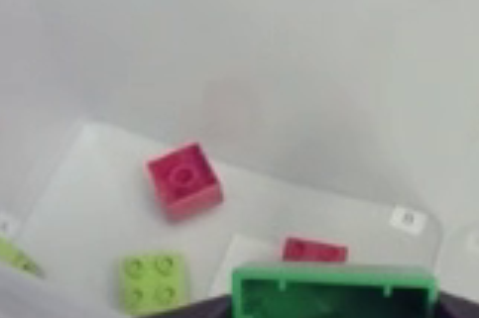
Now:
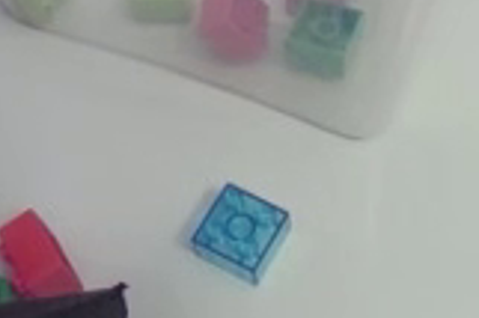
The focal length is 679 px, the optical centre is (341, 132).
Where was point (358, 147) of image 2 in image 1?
out of view
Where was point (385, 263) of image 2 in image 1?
out of view
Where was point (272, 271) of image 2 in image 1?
out of view
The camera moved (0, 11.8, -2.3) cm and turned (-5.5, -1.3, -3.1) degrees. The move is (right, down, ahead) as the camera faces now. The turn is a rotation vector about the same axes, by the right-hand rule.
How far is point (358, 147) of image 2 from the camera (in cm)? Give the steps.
Same point in image 1: out of view, so can't triangulate
Depth by eye ≈ 32.8 cm
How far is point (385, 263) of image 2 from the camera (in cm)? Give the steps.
Same point in image 1: out of view, so can't triangulate
Depth by eye ≈ 29.9 cm
